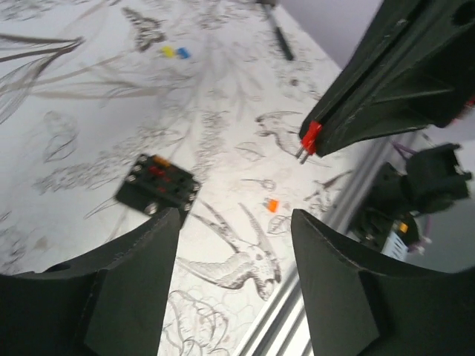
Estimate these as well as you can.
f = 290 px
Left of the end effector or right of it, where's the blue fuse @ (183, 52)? Left
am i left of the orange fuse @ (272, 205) Yes
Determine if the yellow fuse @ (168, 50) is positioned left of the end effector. Yes
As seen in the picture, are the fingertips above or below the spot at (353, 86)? Below
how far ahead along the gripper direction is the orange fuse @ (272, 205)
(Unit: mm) 159 mm
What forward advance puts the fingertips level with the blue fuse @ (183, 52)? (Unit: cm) 37.7 cm
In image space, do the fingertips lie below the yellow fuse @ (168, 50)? Yes
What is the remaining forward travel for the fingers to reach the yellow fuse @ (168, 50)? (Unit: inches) 14.4 in
